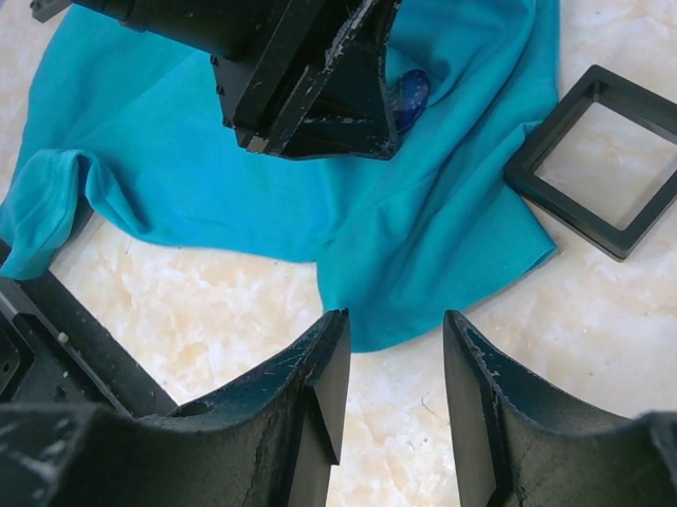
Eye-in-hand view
aim check on the garment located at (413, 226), tolerance 2 centimeters No
how far in front of the tool tip is the garment, along the approach
Reply in plain English. 8.4 centimeters along the approach axis.
